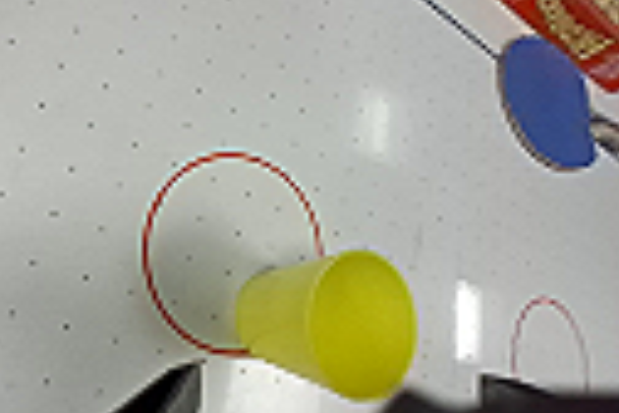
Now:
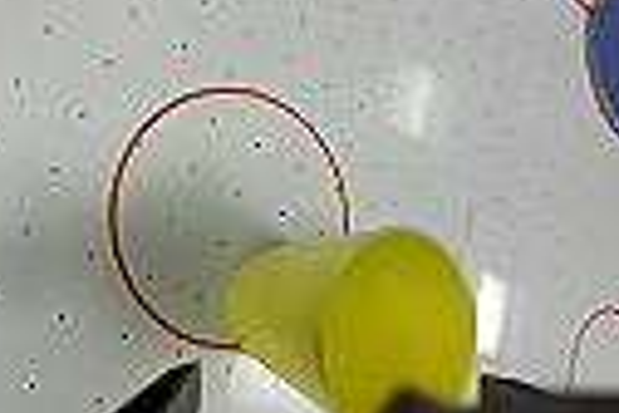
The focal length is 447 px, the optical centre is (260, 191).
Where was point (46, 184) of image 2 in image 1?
[96, 240]
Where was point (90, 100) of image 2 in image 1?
[124, 175]
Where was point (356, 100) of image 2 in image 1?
[318, 152]
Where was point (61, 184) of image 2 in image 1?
[106, 239]
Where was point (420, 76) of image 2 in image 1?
[367, 127]
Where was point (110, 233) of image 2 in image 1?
[144, 272]
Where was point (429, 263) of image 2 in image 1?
[380, 273]
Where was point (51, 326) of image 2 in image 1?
[106, 346]
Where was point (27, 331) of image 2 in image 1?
[91, 352]
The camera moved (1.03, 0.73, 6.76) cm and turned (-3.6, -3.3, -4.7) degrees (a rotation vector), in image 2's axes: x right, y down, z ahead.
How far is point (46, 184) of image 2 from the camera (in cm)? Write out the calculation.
In image 1: (96, 240)
Lens distortion: small
With the camera's turn undone = (96, 240) rotated by (3.6, 3.3, 4.7) degrees = (123, 199)
Parallax in x = 123 - 46 = 77 px
Pixels from centre = 123 - 260 = -137 px
Depth = (focal length * move right - pixels from centre * move ahead) / parallax = (447 * 1.03 - (-137) * 6.76) / 77 = (460.41 - (-926.12)) / 77 = 1386.53 / 77 = 18.0 cm
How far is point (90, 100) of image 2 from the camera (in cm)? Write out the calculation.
In image 1: (124, 175)
Lens distortion: small
With the camera's turn undone = (124, 175) rotated by (3.6, 3.3, 4.7) degrees = (154, 137)
Parallax in x = 154 - 90 = 64 px
Pixels from centre = 154 - 260 = -106 px
Depth = (focal length * move right - pixels from centre * move ahead) / parallax = (447 * 1.03 - (-106) * 6.76) / 64 = (460.41 - (-716.56)) / 64 = 1176.97 / 64 = 18.4 cm
